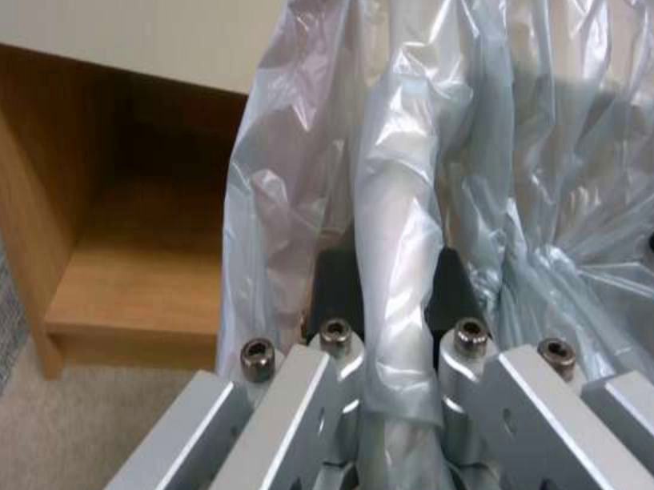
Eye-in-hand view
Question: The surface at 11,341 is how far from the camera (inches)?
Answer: Around 17 in.

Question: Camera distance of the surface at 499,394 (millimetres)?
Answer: Around 81 mm.

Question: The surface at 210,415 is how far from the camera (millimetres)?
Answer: Around 79 mm.

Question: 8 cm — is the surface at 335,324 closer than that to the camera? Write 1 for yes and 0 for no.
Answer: 0

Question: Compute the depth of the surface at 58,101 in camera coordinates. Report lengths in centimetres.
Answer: Around 37 cm.

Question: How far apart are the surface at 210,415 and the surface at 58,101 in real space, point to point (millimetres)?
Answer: Around 390 mm.

